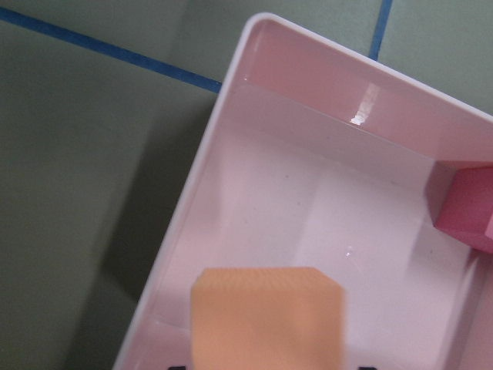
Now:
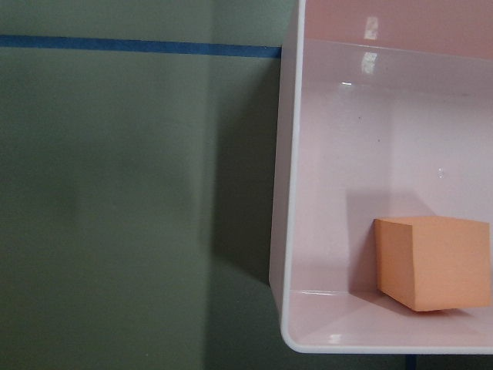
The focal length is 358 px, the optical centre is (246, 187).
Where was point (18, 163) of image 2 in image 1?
out of view
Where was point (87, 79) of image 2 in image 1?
[28, 60]
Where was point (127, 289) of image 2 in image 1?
[4, 278]
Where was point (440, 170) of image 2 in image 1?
[349, 248]
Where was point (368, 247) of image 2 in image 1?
hidden
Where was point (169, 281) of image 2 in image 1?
[50, 283]
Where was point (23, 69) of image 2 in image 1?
out of view
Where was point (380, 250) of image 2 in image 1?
hidden
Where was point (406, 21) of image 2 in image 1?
[349, 101]
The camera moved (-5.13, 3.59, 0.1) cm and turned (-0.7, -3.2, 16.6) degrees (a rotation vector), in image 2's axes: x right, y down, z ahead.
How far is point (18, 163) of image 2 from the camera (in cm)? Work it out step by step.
In image 1: out of view, so can't triangulate
Depth by eye ≈ 29.1 cm
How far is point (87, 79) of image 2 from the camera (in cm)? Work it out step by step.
In image 1: (28, 60)
Lens distortion: small
Corrected for the turn = (28, 60) rotated by (0.7, 3.2, -16.6) degrees = (27, 122)
Shift in x = 27 - 87 = -60 px
Pixels from centre = 27 - 246 = -219 px
Depth = (focal length × move right - pixels from centre × move ahead) / shift = (358 × (-5.13) - (-219) × 0.1) / (-60) = (-1836.54 - (-21.9)) / (-60) = -1814.64 / (-60) = 30.2 cm
